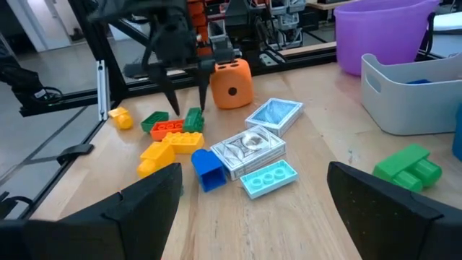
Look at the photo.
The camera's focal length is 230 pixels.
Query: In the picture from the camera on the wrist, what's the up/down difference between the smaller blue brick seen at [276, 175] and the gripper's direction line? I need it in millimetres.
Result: down by 97 mm
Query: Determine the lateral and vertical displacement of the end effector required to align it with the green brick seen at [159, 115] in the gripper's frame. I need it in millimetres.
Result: left by 152 mm; down by 76 mm
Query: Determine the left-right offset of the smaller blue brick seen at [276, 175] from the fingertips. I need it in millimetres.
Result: right by 43 mm
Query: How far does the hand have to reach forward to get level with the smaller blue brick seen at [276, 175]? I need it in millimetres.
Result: 153 mm
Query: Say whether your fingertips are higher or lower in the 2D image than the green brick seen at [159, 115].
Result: lower
